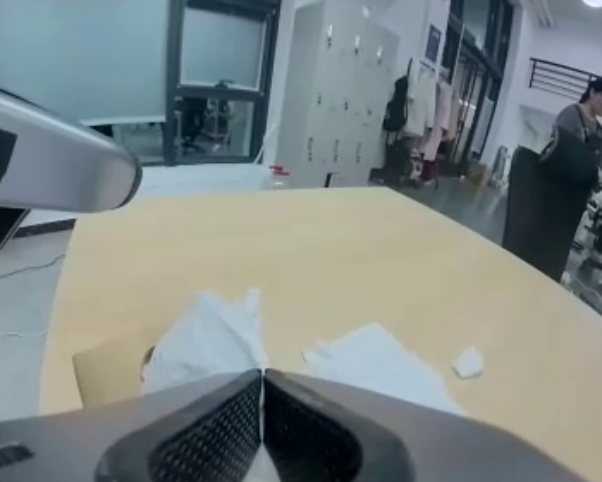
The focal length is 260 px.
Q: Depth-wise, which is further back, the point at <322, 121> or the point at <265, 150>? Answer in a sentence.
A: The point at <265, 150>, it's more distant.
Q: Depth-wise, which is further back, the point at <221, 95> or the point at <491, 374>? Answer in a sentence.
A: The point at <221, 95>, it's more distant.
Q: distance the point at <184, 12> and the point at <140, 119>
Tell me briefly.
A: Close to 0.96 m.
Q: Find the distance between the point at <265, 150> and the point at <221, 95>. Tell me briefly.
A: Around 0.67 m, point to point.
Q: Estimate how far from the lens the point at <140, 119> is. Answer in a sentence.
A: The point at <140, 119> sits about 1.79 m away.
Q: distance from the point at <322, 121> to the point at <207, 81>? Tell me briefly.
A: Around 1.07 m, point to point.
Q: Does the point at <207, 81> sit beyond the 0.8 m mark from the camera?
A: yes
